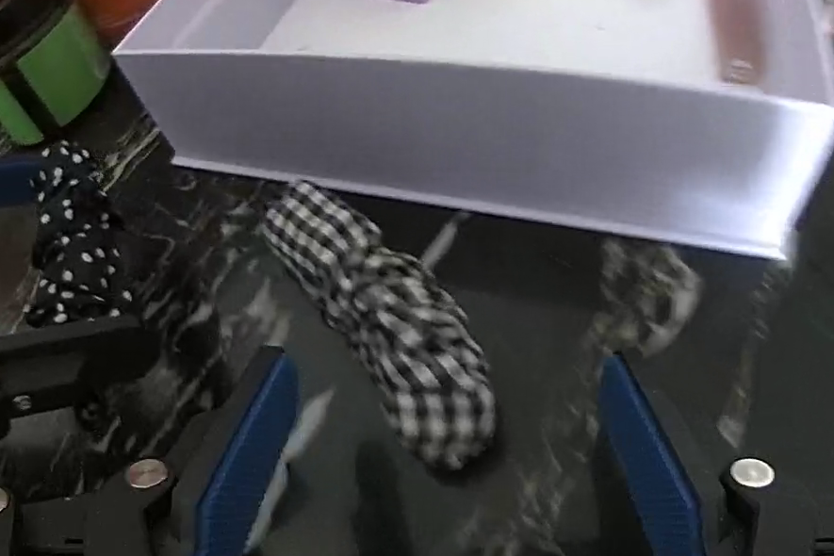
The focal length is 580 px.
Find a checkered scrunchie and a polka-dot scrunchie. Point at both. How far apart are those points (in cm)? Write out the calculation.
Checkered scrunchie: pixel (396, 317), depth ≈ 12.8 cm
Polka-dot scrunchie: pixel (82, 279), depth ≈ 12.9 cm
Difference in the image plane ≈ 8.4 cm
Depth difference = 12.9 - 12.8 = 0.1 cm
Distance = √(difference in the image plane² + depth difference²) = √(8.4² + 0.1²) = 8.4 cm
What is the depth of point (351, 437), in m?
0.142
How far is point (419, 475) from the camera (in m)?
0.133
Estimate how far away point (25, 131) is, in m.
0.233
